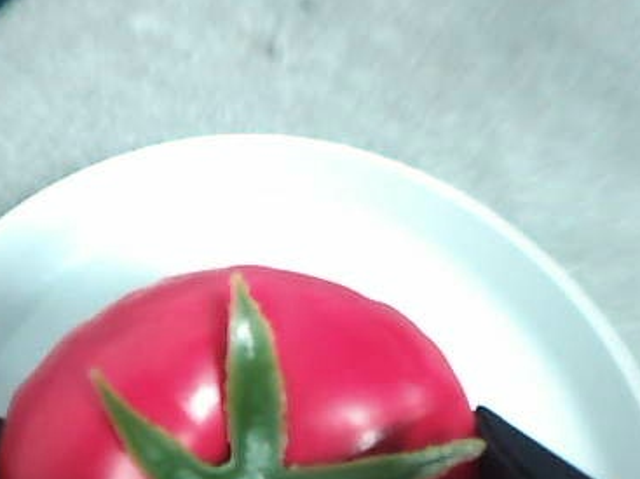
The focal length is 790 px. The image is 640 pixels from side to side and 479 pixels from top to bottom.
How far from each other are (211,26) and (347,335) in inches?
6.32

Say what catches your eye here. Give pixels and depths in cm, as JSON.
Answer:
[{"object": "tomato", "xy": [197, 420], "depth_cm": 10.9}]

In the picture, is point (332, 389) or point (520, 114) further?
point (520, 114)

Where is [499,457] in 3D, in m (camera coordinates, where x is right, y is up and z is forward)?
(0.024, -0.029, 0.108)

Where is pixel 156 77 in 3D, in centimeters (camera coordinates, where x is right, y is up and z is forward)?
(-5.1, 5.0, 24.1)

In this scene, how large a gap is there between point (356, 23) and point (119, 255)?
118 mm

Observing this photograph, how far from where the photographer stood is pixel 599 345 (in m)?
0.21

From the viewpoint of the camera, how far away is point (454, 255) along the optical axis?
0.22 m

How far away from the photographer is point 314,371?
0.384 ft

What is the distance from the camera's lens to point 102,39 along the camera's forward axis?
244 mm

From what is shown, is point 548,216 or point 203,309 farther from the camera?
point 548,216

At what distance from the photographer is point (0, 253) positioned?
0.19 meters

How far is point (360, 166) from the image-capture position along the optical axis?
0.723ft

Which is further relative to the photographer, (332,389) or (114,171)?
(114,171)

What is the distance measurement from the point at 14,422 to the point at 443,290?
0.433 feet

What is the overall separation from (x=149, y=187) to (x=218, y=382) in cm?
10.8

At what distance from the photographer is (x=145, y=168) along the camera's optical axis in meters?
0.21

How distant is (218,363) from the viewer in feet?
0.37
